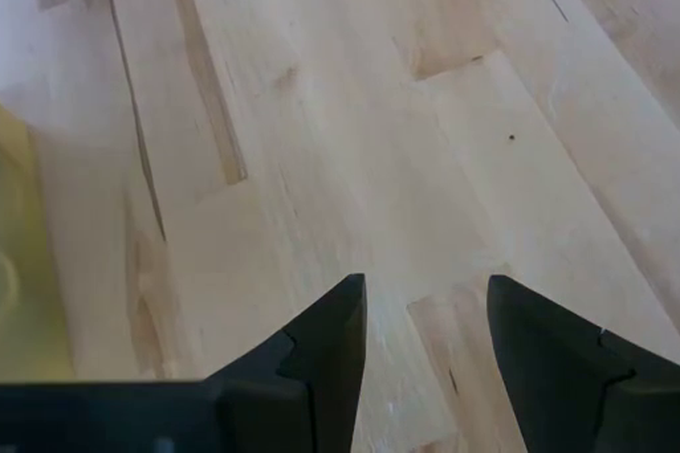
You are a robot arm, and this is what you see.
**Question:** Is the yellow translucent bin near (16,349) still farther away than 2 centimeters along the line the tool tip is pointing? (yes/no)
**Answer:** yes

**Question:** Quick one: lateral offset from the jaws to the yellow translucent bin? Answer in a sentence.
**Answer:** Laterally, the yellow translucent bin lies away from the gripper tips by 14.5 centimeters to the left.

**Question:** The yellow translucent bin relative to the end effector axis, up/down, as seen from the wrist camera? Answer in a sentence.
**Answer:** In end-effector coordinates, the vertical delta from the gripper's pointing axis to the yellow translucent bin is 4.2 centimeters down.

